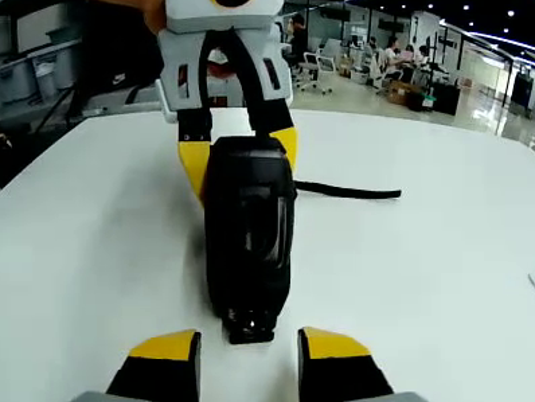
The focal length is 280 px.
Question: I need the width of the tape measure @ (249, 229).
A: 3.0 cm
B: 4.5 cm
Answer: B

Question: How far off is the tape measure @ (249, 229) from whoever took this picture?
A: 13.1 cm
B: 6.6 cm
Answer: A

